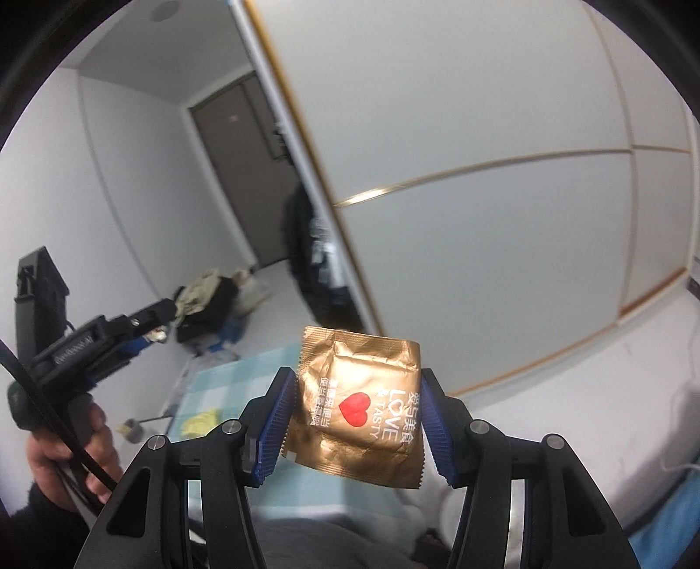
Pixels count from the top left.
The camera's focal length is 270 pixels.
### Is the distance from the camera to the gold packet near (x=362, y=402) smaller than the distance from the camera to the surface at (x=478, y=127)?
Yes.

### Is the distance from the camera to the surface at (x=462, y=442) smaller than the distance from the camera to the surface at (x=447, y=495)?
Yes.

### Is the distance from the camera to the surface at (x=188, y=345) smaller than the distance from the camera to the surface at (x=491, y=93)?
No.

